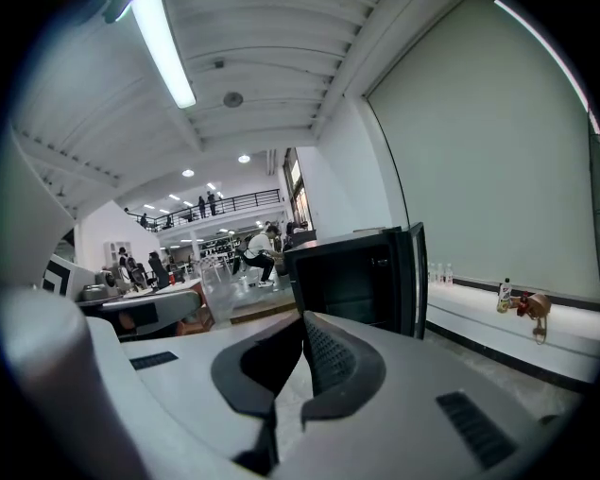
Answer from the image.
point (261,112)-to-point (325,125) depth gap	0.31 m
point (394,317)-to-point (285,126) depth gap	1.79 m
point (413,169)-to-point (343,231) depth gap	1.24 m
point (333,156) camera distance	2.14 m
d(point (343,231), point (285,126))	2.22 m
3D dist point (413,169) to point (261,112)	2.26 m
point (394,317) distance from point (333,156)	2.40 m
